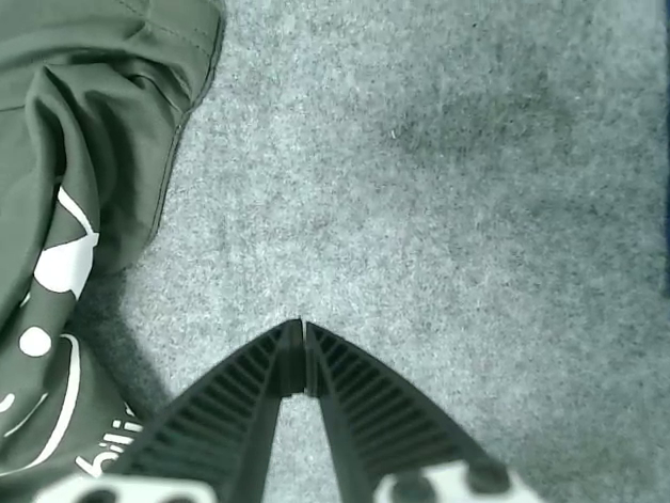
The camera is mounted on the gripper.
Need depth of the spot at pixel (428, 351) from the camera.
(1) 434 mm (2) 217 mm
2
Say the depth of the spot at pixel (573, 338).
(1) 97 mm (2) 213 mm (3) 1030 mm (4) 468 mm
2
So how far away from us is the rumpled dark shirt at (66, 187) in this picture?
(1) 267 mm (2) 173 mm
2
